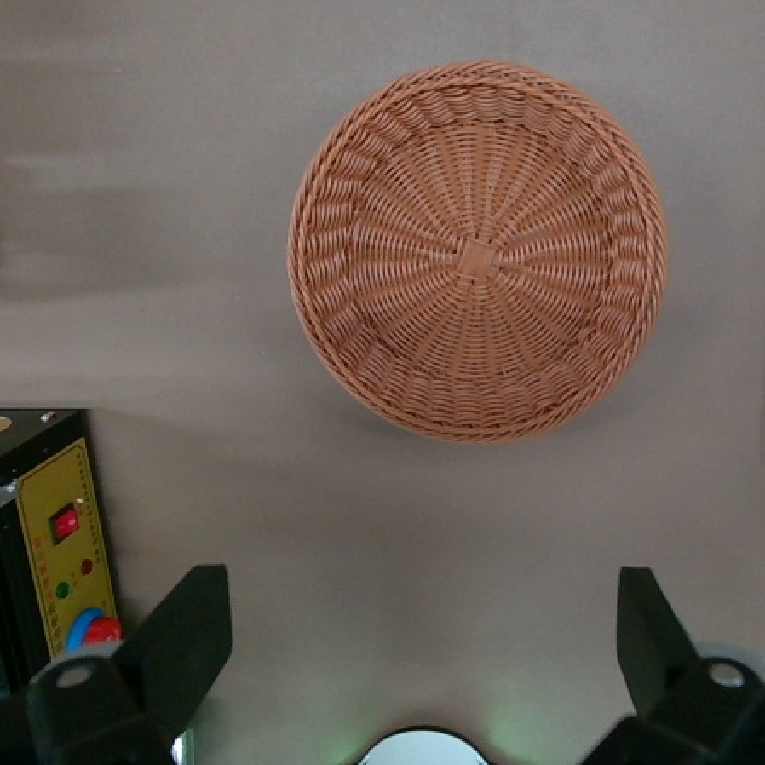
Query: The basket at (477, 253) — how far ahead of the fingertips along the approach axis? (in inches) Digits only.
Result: 15.9
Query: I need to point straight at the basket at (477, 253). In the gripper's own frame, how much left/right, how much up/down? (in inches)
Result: right 0.6, then up 3.1
